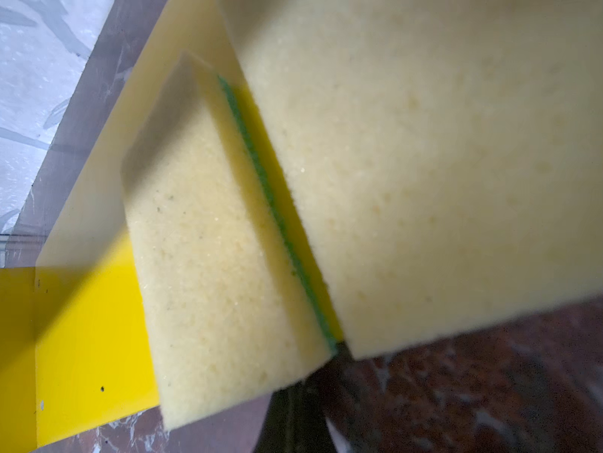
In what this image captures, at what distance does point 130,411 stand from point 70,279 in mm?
153

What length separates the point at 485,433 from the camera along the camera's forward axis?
0.067m

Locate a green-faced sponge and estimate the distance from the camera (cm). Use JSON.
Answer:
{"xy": [220, 255], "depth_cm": 7.8}

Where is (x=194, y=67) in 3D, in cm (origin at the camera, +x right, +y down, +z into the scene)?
(-4.1, -5.7, 9.6)

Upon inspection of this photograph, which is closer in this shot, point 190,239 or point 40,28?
point 190,239

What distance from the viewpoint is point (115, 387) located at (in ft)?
0.531

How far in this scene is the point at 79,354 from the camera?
0.205m

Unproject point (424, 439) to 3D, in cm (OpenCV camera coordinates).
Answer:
(3.5, 5.7, 7.4)

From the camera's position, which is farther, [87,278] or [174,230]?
[87,278]

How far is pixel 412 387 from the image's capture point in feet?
0.253

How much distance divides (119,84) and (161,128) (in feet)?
0.590

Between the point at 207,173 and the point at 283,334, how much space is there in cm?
5.5

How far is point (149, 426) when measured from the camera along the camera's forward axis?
158 mm

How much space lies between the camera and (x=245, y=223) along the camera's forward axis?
74mm

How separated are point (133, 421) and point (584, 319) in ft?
0.779

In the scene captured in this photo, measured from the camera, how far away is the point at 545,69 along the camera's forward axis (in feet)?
0.138

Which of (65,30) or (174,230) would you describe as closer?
(174,230)

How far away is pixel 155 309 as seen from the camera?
96 millimetres
